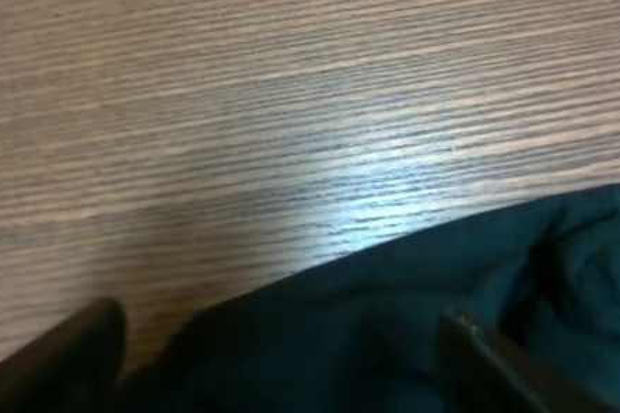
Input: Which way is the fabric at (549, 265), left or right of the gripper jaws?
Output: Confirmed: right.
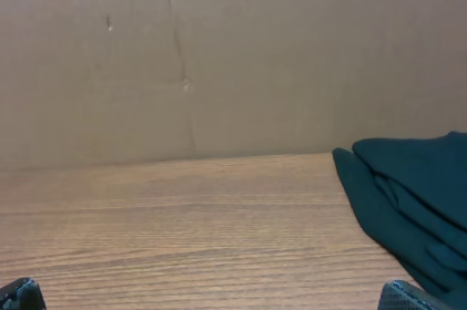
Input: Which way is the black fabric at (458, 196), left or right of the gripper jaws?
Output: Confirmed: right.
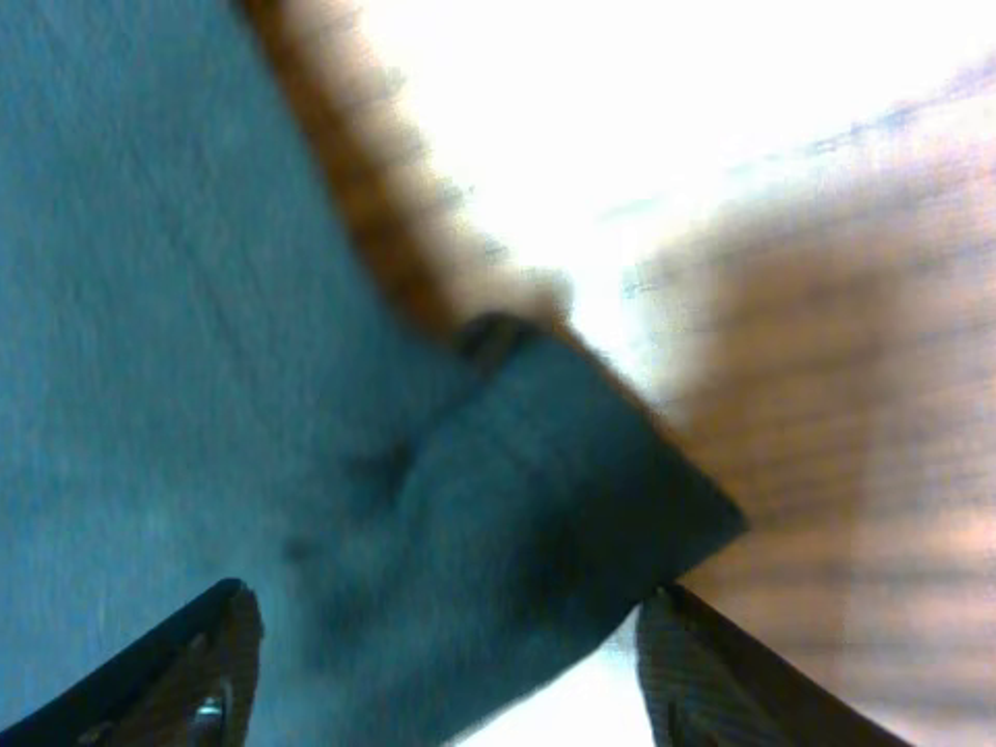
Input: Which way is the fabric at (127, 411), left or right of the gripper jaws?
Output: Confirmed: left.
